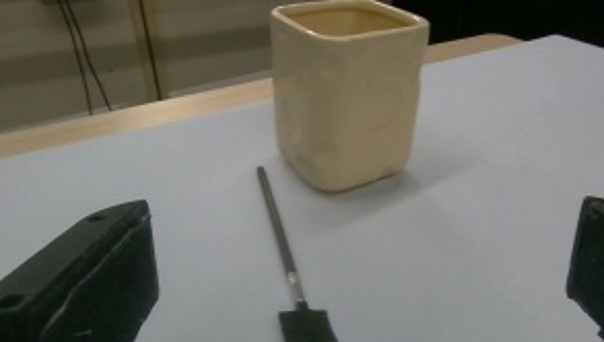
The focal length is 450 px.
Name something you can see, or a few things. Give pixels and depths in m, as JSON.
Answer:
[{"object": "cup", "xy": [349, 91], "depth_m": 0.259}, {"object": "thin brush", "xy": [289, 262], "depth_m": 0.249}]

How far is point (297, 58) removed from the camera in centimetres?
26.6

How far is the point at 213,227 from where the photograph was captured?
0.910ft

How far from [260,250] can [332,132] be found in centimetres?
8.3

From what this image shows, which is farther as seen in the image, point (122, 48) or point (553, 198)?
point (122, 48)

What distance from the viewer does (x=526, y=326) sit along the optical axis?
0.212 metres

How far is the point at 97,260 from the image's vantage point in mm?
72

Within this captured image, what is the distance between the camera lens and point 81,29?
1.276 metres

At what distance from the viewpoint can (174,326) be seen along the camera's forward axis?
21.5 centimetres

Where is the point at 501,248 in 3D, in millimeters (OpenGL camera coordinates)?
(119, -46, -259)

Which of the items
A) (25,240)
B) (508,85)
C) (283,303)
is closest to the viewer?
(283,303)

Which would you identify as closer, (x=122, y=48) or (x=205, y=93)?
(x=205, y=93)

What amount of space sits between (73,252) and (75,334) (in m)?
0.013

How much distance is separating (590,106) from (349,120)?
11.83 inches

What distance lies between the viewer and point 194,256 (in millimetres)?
256

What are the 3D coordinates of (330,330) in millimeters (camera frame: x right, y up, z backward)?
(14, -77, -211)

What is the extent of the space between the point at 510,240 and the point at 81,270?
255mm

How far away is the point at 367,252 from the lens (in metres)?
0.258
